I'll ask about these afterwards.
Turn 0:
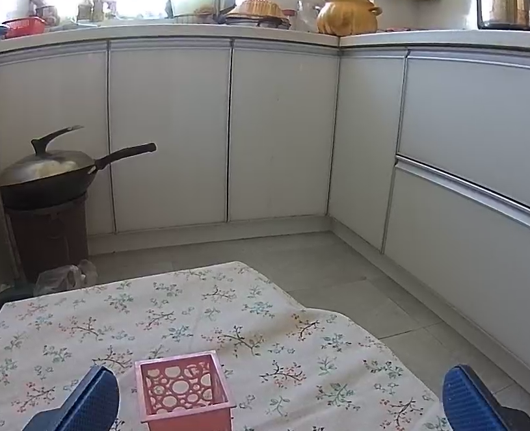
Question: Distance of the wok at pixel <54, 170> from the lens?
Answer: 36.7 inches.

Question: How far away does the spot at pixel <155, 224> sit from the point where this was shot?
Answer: 54.2 inches.

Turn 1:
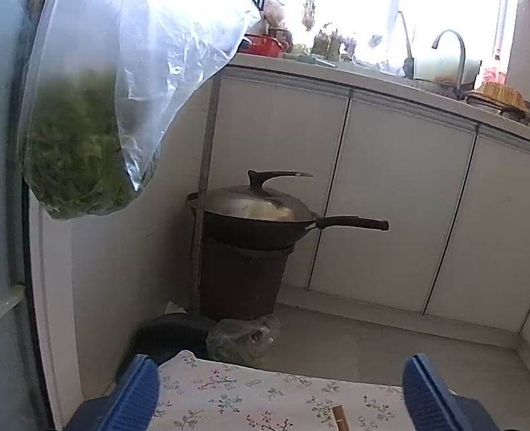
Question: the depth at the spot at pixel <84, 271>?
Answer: 25.1 inches.

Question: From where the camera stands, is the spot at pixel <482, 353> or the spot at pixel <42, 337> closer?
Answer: The spot at pixel <42, 337>.

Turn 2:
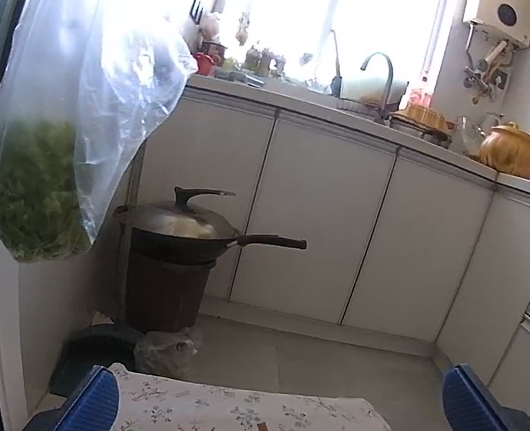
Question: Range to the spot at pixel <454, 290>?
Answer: 53.2 inches.

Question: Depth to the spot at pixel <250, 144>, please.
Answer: 48.0 inches.

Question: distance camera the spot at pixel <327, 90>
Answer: 69.2 inches.

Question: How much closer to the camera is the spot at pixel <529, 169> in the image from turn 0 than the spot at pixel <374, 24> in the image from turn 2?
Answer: 42.1 inches.

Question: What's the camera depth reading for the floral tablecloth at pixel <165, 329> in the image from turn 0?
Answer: 21.0 inches.

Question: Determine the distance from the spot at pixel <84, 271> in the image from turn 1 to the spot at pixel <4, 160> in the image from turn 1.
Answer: 15.1 inches.

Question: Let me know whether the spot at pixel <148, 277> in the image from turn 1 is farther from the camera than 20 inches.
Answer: Yes.

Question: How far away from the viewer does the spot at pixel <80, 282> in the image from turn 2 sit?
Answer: 37.2 inches.

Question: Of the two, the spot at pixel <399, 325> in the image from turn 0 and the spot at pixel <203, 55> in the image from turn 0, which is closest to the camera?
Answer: The spot at pixel <399, 325> in the image from turn 0.

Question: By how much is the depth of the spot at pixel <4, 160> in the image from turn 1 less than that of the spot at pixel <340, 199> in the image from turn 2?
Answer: 38.3 inches.

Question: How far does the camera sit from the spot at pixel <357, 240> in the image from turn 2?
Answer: 51.1 inches.

